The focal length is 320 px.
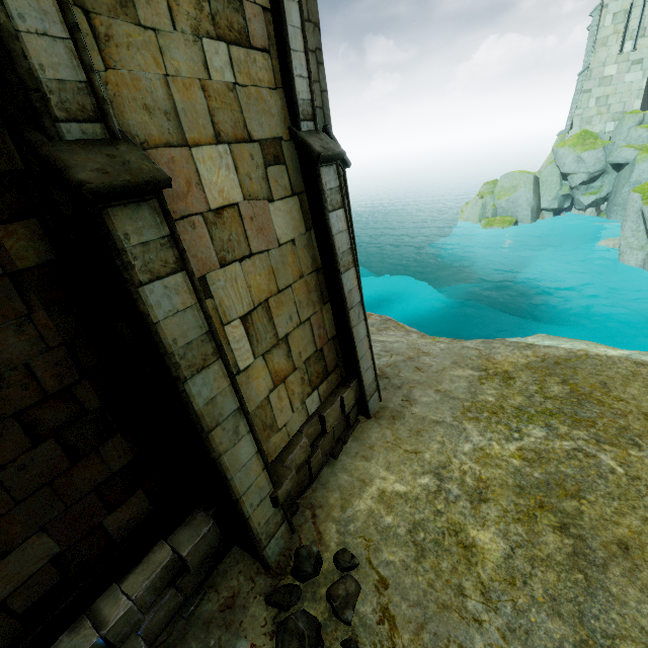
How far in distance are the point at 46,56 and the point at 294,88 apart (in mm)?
3464

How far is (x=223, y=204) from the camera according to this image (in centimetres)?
450

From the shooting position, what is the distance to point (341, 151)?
5.87m

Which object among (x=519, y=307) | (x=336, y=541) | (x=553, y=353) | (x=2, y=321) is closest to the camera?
(x=2, y=321)

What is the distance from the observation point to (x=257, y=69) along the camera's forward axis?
4.82 meters

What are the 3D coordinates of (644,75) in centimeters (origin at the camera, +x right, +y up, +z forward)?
(3180, 2467, 3216)

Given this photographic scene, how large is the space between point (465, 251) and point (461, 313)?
63.9 ft

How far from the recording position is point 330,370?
23.0ft

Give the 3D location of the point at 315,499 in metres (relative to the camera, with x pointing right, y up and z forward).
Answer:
(-0.16, -3.36, 6.20)

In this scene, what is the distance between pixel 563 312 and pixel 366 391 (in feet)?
77.0

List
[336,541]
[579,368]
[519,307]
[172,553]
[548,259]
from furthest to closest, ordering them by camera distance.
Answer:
[548,259] > [519,307] > [579,368] > [336,541] > [172,553]

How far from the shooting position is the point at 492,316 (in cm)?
2327

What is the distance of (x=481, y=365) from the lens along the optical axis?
9617mm

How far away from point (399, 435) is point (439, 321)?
55.6 feet

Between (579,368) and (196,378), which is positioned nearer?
(196,378)

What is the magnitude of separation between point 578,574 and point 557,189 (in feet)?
146

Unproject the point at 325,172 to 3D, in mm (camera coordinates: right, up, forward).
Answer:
(27, 2712, 5805)

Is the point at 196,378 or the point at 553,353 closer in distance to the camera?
the point at 196,378

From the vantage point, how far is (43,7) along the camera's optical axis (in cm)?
271

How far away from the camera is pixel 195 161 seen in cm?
412

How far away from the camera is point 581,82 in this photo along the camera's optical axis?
125ft

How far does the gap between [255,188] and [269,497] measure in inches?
189

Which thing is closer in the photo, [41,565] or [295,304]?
[41,565]
